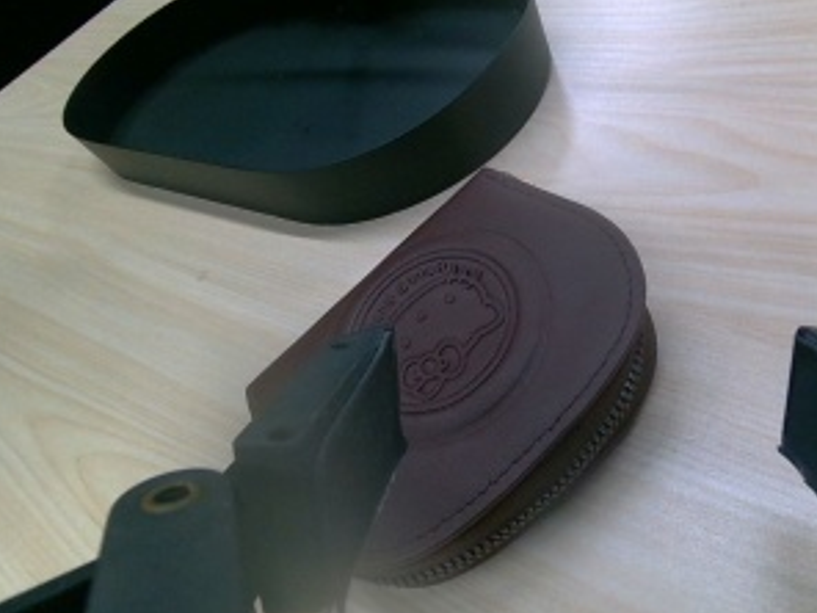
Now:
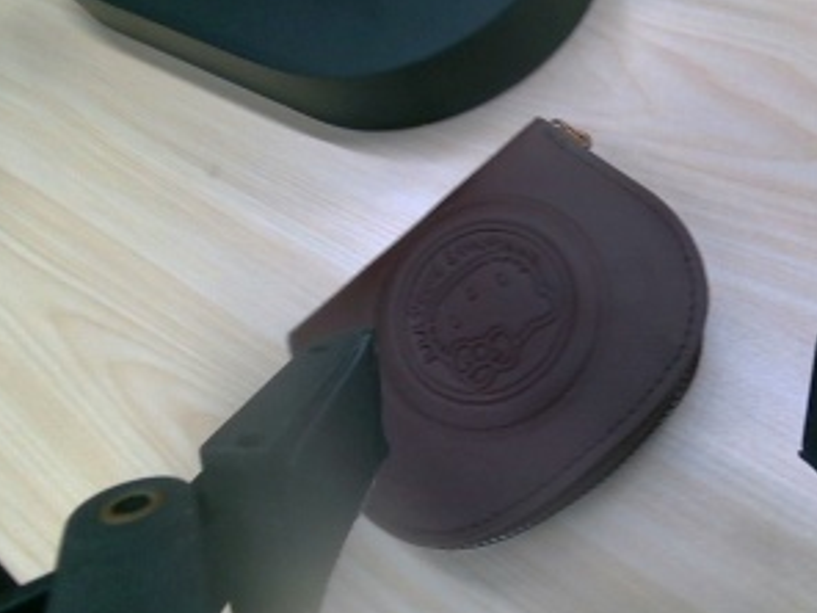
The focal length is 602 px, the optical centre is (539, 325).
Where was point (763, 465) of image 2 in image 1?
[735, 463]
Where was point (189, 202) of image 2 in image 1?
[176, 304]
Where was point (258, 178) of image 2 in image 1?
[241, 275]
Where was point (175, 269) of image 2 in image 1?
[154, 361]
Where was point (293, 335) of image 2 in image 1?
[249, 389]
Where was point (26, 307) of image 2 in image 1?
[6, 416]
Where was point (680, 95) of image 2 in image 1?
[619, 157]
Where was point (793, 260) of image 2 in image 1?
[738, 271]
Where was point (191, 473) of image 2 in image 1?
hidden
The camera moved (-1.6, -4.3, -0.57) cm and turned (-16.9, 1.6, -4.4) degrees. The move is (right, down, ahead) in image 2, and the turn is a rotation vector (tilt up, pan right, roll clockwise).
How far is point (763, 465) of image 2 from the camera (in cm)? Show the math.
In image 1: (735, 463)
Lens distortion: small
Corrected for the turn = (735, 463) rotated by (16.9, -1.6, 4.4) degrees = (708, 296)
Parallax in y = 296 − 465 = -169 px
Pixels from centre = 296 − 325 = -29 px
Depth = (focal length × move down − pixels from centre × move ahead) / parallax = (602 × (-4.3) − (-29) × (-0.57)) / (-169) = (-2588.6 − 16.53) / (-169) = -2605.13 / (-169) = 15.4 cm
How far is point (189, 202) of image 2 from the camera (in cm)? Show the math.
In image 1: (176, 304)
Lens distortion: small
Corrected for the turn = (176, 304) rotated by (16.9, -1.6, 4.4) degrees = (138, 85)
Parallax in y = 85 − 202 = -117 px
Pixels from centre = 85 − 325 = -240 px
Depth = (focal length × move down − pixels from centre × move ahead) / parallax = (602 × (-4.3) − (-240) × (-0.57)) / (-117) = (-2588.6 − 136.8) / (-117) = -2725.4 / (-117) = 23.3 cm
